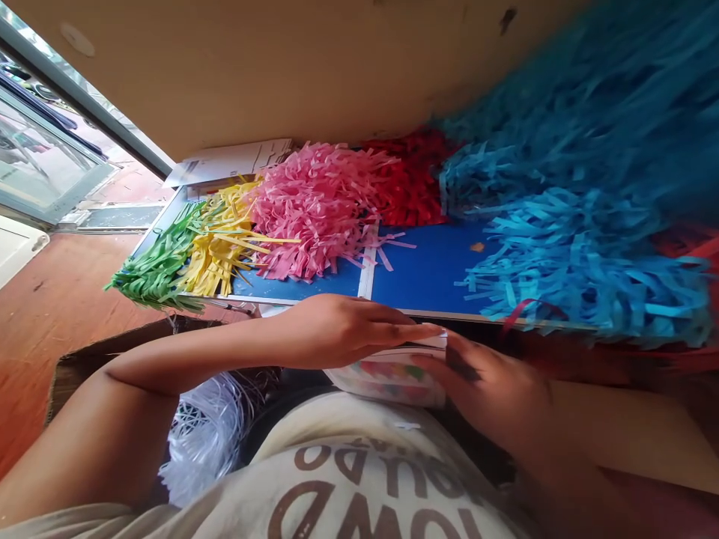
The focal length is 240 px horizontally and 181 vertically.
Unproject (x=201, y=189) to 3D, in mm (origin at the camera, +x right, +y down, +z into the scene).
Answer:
(-448, -302, 609)

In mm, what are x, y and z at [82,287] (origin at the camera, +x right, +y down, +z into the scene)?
(-1515, 136, 1071)

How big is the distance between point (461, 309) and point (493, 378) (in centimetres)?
19.6

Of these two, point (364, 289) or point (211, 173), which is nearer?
point (364, 289)

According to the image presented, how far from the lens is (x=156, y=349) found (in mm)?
212

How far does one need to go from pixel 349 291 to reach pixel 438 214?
25.3 cm

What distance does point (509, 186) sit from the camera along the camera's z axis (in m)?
0.45

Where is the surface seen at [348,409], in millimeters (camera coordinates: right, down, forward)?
(-18, 271, 346)

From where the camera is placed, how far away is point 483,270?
40.7 centimetres

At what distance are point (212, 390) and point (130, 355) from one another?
0.976 ft

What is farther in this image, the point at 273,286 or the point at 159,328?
the point at 159,328

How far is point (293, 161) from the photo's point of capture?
47.6cm

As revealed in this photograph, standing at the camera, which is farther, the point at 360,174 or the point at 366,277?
the point at 360,174

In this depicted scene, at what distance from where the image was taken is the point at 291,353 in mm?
173

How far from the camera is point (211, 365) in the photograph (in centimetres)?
19.4

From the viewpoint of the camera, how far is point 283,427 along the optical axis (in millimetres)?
352

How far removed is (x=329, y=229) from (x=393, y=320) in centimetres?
30.4

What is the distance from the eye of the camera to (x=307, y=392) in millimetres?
400

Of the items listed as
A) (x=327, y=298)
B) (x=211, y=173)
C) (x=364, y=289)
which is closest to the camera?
(x=327, y=298)

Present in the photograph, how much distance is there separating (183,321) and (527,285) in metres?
0.69

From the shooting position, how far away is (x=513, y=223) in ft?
1.41

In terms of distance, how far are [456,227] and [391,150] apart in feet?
0.97

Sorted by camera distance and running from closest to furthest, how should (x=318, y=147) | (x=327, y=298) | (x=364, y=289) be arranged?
(x=327, y=298) < (x=364, y=289) < (x=318, y=147)
